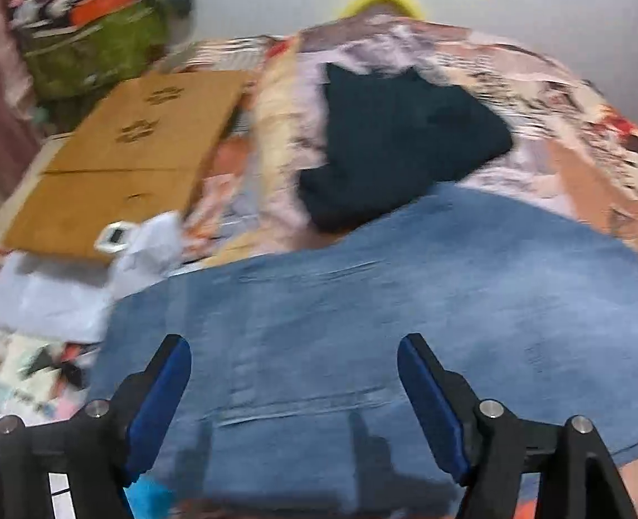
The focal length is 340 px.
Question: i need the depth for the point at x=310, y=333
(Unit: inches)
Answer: Somewhere near 8.5 inches.

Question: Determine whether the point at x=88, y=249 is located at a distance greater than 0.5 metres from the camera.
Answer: no

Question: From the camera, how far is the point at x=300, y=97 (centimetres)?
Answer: Maybe 51.1 centimetres.

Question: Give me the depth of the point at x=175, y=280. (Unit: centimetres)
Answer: Close to 27.3 centimetres.

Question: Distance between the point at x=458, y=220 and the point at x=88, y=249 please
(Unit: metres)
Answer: roughly 0.420 metres

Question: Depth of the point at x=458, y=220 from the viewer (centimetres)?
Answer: Its depth is about 25.4 centimetres.

